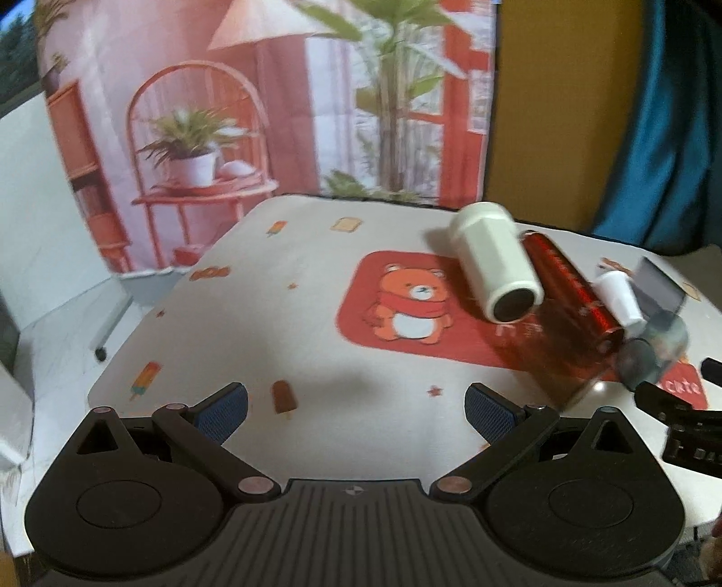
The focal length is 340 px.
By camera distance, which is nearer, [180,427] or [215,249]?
[180,427]

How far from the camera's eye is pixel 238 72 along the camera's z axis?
56.2 centimetres

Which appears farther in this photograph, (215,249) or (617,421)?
(215,249)

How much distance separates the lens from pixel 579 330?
0.286 metres

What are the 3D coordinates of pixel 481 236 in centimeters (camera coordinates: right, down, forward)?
(13.9, -7.7, 35.2)

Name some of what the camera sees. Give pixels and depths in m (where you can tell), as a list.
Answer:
- cream cup (497, 267): 0.320 m
- small white cup (621, 294): 0.302 m
- clear red cup (564, 361)
- printed backdrop (271, 113): 0.632 m
- shiny red cup (569, 285): 0.317 m
- white cloth (316, 343): 0.341 m

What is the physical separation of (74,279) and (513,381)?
174.9cm

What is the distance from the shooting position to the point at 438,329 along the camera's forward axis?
1.146ft

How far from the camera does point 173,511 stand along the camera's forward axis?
0.047m

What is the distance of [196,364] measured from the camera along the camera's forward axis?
1.056 feet

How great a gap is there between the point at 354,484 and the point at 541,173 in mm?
688

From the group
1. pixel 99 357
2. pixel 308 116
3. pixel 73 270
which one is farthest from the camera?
pixel 73 270

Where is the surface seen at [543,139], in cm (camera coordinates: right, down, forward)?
(36.0, -31.9, 51.7)

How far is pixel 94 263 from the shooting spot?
1.215m

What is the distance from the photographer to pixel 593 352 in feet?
0.911

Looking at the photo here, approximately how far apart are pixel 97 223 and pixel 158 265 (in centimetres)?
26.8

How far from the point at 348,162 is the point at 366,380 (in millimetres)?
558

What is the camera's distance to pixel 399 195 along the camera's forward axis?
0.745 metres
